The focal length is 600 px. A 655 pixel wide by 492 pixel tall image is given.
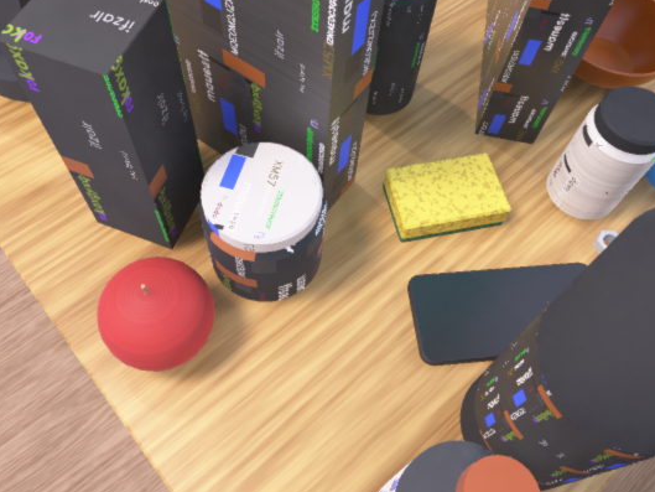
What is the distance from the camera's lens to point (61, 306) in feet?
1.515

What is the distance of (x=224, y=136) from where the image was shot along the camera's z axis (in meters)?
0.506

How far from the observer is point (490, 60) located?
55.2cm

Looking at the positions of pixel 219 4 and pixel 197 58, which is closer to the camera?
pixel 219 4

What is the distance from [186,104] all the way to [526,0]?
0.848 ft

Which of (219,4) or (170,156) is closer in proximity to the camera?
(219,4)

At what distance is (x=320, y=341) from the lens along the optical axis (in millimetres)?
460

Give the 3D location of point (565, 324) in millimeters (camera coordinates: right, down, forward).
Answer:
(106, 35, 272)

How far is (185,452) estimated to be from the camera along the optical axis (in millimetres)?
417

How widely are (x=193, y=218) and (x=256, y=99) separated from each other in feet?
0.413

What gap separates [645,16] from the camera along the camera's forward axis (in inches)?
23.73

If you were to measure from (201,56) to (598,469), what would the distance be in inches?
14.29

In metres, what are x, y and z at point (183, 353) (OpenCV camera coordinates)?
(-0.097, 0.072, 0.404)

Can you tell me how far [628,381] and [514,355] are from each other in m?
0.104

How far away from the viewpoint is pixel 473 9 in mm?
641

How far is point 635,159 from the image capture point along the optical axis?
0.445 m

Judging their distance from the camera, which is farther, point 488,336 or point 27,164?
point 27,164
